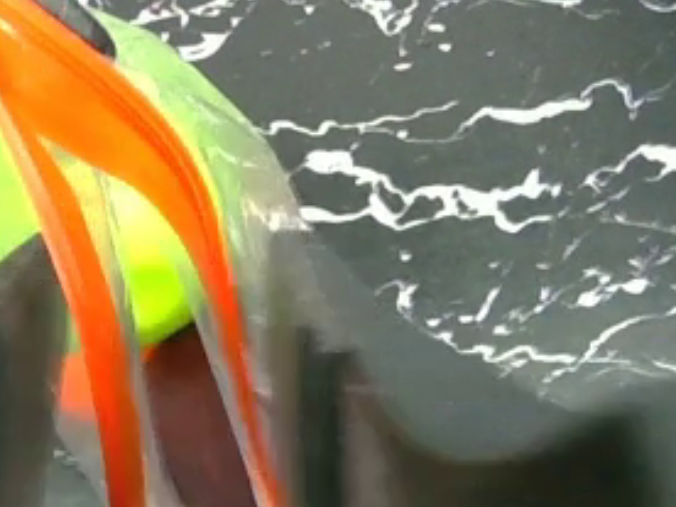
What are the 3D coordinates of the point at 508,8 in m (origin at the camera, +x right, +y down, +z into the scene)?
(0.086, -0.124, 0.490)

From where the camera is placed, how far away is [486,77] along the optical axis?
1.565 feet

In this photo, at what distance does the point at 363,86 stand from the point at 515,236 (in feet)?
0.33

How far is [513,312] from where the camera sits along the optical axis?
44.1 centimetres

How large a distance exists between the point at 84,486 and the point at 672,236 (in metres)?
0.28

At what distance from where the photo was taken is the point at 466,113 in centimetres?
47.0

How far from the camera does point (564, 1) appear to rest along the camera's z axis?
19.40 inches

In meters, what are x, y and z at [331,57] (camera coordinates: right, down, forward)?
(-0.003, -0.098, 0.476)

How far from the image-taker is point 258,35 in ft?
1.57

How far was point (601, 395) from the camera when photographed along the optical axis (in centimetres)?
43.3

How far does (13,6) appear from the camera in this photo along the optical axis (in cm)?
11.1

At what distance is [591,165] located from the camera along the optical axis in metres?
0.47

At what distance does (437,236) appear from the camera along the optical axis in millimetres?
450

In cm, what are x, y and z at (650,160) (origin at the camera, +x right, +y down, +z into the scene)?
(14.5, -4.5, 46.8)
